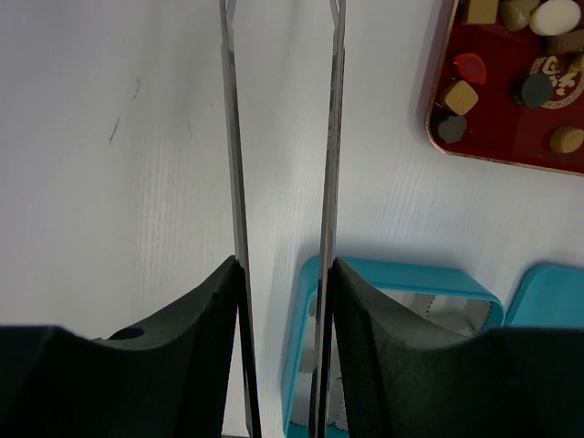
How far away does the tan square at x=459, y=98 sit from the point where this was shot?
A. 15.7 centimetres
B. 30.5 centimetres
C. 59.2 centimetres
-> B
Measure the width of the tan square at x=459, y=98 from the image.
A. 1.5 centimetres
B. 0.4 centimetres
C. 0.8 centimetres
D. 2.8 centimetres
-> D
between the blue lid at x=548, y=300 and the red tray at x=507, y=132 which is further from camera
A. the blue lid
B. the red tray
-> A
